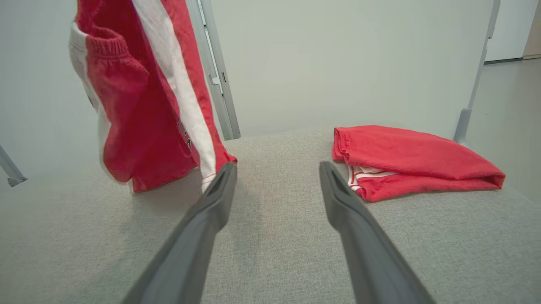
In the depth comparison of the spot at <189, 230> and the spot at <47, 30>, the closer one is the spot at <189, 230>.
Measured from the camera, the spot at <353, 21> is 694mm away.
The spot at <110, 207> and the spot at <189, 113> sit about 276mm from each other.
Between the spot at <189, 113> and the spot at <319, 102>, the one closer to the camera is the spot at <189, 113>.
